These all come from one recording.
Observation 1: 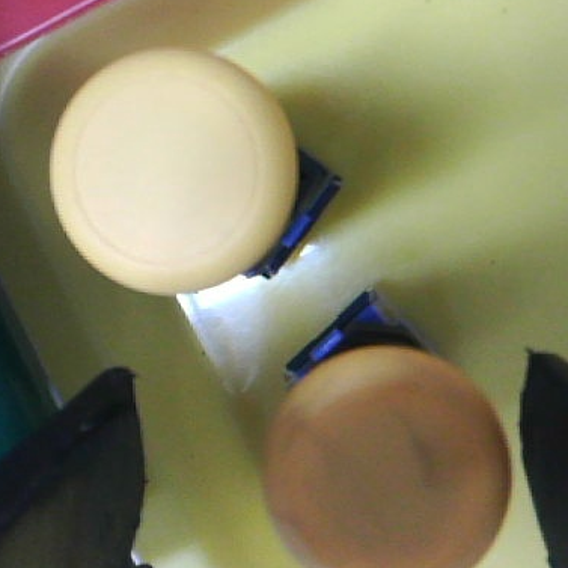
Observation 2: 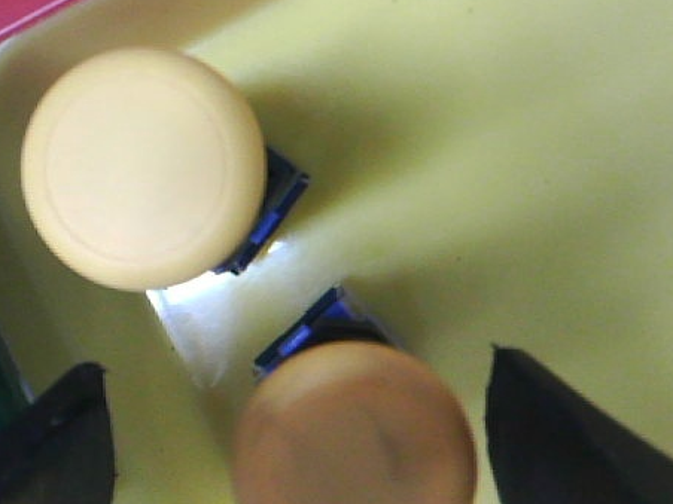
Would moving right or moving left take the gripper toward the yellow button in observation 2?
left
